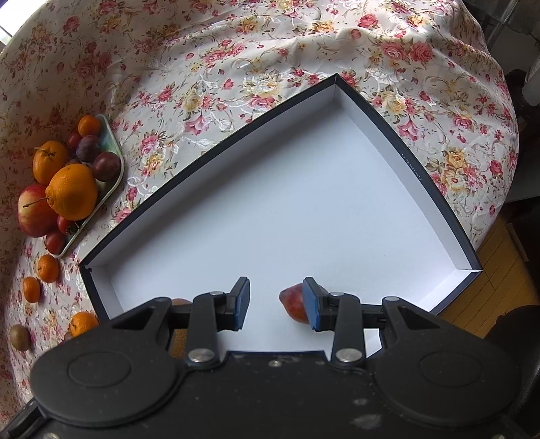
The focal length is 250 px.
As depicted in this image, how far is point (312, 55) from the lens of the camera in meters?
0.23

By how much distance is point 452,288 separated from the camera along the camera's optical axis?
0.555ft

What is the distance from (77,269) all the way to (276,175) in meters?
0.28

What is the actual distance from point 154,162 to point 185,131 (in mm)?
49

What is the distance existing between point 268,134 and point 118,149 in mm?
193

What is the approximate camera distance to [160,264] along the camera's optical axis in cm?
23.1

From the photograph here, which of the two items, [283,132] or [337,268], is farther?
[283,132]

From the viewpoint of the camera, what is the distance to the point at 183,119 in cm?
25.2

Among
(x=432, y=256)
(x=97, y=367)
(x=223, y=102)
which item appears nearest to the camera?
(x=97, y=367)

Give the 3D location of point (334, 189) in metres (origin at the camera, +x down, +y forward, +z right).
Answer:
(-0.028, 0.219, 0.051)

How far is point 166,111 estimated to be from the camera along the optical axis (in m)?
0.27

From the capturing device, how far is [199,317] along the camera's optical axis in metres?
0.07

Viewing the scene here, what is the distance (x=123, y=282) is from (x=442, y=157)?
0.36 m

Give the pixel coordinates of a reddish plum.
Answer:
(293, 306)

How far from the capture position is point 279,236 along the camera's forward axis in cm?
21.9

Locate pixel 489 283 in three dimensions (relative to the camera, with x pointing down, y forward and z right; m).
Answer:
(0.182, 0.530, 0.627)

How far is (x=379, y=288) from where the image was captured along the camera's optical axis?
20.2 centimetres

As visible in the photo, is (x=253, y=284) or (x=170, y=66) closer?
(x=253, y=284)
